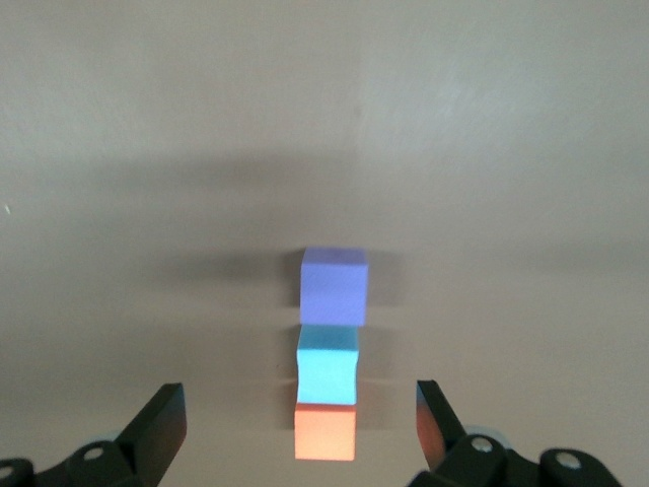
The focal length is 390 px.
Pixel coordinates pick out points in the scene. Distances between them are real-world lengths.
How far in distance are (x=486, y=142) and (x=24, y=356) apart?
0.577 meters

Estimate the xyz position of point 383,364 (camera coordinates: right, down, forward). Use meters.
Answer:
(0.066, 0.138, 0.454)

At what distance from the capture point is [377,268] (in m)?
0.422

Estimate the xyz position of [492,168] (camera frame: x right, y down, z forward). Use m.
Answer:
(0.165, -0.076, 0.390)

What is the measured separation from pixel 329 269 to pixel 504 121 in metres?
0.222

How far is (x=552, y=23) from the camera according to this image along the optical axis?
354mm

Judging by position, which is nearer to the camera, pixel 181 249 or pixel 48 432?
pixel 181 249

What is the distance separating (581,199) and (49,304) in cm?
59.3

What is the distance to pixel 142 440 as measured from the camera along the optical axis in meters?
0.114

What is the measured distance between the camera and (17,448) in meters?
0.504

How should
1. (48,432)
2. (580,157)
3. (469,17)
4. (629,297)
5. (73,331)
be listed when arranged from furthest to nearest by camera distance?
(48,432)
(73,331)
(629,297)
(580,157)
(469,17)

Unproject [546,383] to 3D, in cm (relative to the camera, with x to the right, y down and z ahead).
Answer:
(25.5, 16.0, 45.3)

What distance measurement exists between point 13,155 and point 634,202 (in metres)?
0.639

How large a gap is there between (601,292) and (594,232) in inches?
2.73

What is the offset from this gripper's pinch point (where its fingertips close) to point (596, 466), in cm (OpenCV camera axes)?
(7.5, -0.7, -7.1)

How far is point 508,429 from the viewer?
1.547 ft

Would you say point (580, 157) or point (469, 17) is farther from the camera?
point (580, 157)

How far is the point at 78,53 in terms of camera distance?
0.375 meters

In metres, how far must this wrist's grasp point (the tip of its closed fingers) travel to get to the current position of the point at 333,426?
0.276

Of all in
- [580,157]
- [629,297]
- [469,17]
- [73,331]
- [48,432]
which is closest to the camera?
[469,17]

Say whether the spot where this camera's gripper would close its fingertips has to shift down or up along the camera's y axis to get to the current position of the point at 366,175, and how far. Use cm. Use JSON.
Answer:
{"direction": "up", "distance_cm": 13.0}

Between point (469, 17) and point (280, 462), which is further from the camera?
point (280, 462)

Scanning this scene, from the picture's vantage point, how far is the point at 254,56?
37.0 centimetres

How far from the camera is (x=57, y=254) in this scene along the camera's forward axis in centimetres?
43.1

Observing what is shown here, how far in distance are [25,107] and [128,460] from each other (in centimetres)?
42.2

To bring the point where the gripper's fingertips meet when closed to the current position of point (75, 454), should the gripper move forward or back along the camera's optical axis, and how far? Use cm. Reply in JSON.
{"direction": "back", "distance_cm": 6.1}

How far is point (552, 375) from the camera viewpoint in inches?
17.71
